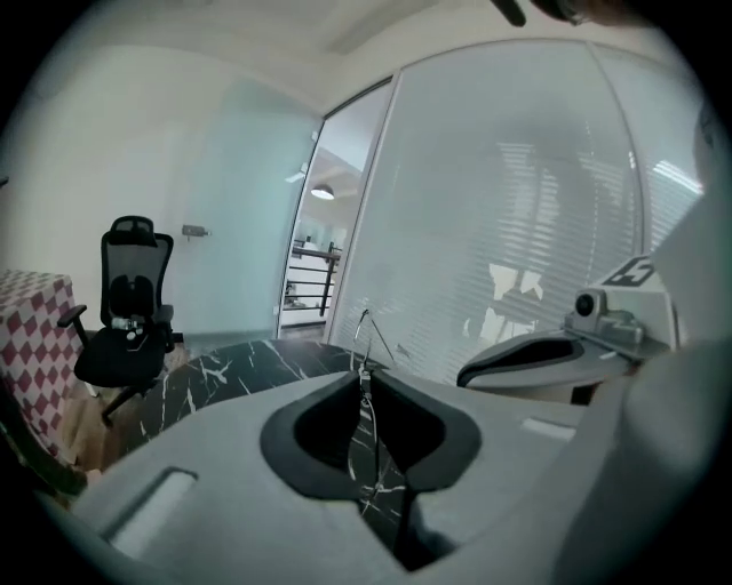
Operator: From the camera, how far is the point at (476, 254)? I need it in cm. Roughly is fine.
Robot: 50 centimetres, roughly.
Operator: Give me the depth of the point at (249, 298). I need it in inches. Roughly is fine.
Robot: It's roughly 57 inches from the lens.
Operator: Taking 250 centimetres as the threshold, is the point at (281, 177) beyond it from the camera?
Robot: no
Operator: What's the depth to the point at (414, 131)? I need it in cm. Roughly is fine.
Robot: Somewhere near 63 centimetres.
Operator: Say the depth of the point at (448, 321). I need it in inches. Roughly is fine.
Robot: Approximately 22 inches.
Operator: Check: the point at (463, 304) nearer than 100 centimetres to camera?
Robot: yes
